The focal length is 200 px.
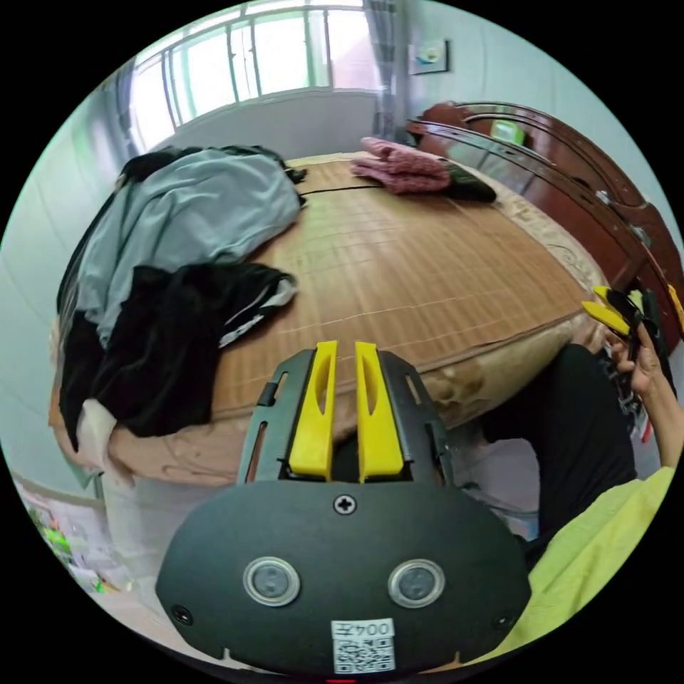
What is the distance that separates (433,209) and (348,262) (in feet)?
1.50

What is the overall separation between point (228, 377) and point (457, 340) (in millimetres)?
368

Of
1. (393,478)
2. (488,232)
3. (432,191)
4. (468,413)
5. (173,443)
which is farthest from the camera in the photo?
(432,191)

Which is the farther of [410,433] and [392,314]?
[392,314]

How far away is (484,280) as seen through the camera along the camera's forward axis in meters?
0.37

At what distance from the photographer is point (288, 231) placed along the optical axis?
1.628 ft

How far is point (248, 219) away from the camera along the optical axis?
16.74 inches

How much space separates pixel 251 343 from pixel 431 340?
0.29 metres

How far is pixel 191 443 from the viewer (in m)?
0.24

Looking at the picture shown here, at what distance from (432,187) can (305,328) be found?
0.78 meters

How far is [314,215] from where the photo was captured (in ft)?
1.77

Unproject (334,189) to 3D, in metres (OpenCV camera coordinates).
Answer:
(-0.035, -0.627, 0.652)

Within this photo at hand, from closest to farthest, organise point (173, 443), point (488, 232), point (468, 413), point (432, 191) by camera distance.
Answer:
point (173, 443), point (468, 413), point (488, 232), point (432, 191)

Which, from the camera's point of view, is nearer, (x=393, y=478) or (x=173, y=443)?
(x=393, y=478)

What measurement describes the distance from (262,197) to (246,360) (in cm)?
47.1

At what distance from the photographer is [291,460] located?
6.2cm

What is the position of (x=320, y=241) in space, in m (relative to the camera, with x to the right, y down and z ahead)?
(-0.055, -0.261, 0.456)

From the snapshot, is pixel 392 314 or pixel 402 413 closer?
pixel 402 413

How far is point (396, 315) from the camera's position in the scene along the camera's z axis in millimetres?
325

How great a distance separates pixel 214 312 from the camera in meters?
0.30

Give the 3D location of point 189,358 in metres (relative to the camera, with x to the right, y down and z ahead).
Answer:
(-0.224, 0.015, 0.244)

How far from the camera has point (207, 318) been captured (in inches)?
10.76

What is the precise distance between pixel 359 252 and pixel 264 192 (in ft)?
1.17
